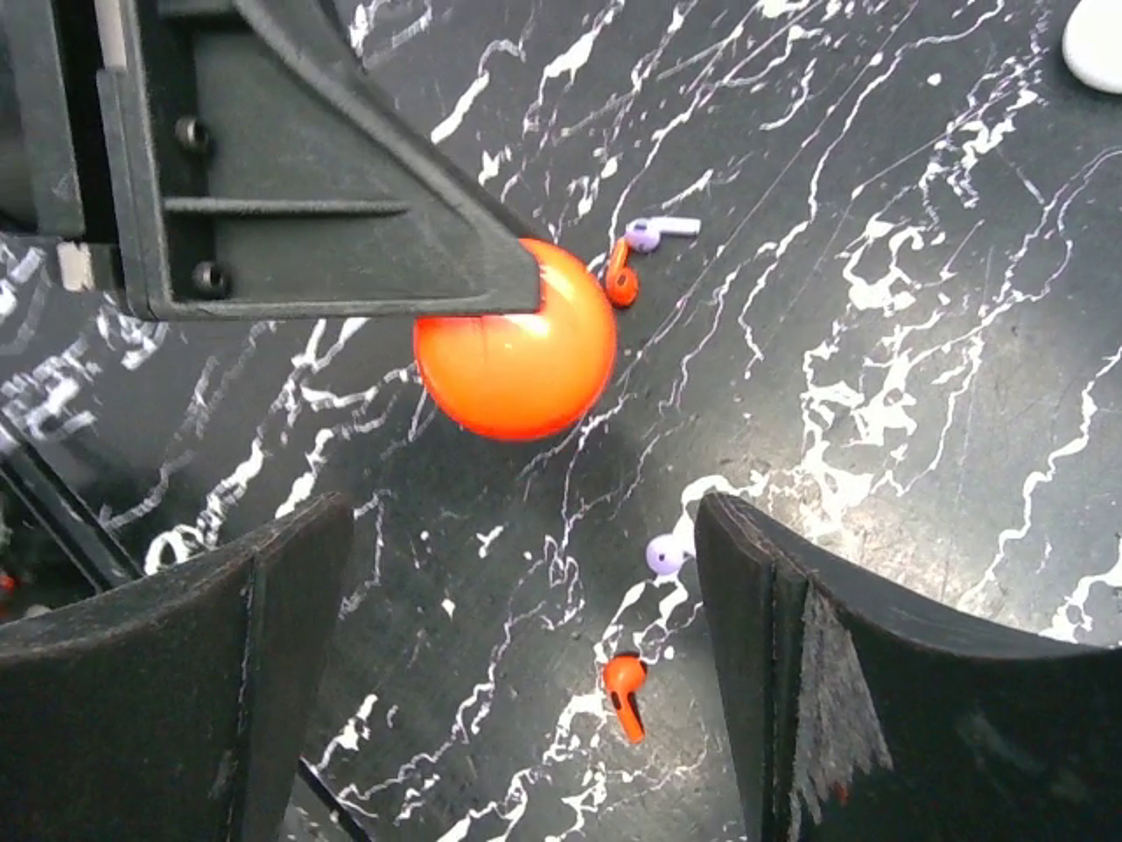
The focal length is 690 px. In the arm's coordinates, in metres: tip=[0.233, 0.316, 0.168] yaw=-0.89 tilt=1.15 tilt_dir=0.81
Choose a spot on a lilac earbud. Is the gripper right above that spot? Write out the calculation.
Lilac earbud: pixel (663, 551)
Where the gripper would land: (636, 552)
Gap right in the image ≈ 0.012 m
Gap up in the image ≈ -0.001 m
Image right, in the arm's axes = (cos(yaw), sin(yaw)) = (cos(-0.89), sin(-0.89)) = (0.629, -0.777)
Image up, in the arm's axes = (-sin(yaw), cos(yaw)) = (0.777, 0.629)
Move = gap right · image right + gap up · image up = 0.012 · (0.629, -0.777) + (-0.001) · (0.777, 0.629) = (0.007, -0.010) m
Goal = tip + move = (0.233, 0.316) + (0.007, -0.010) = (0.240, 0.306) m
Distance to move = √(0.007² + (-0.010)²) = 0.012 m
Lined up (within 0.02 m)? 0.012 < 0.02, so yes
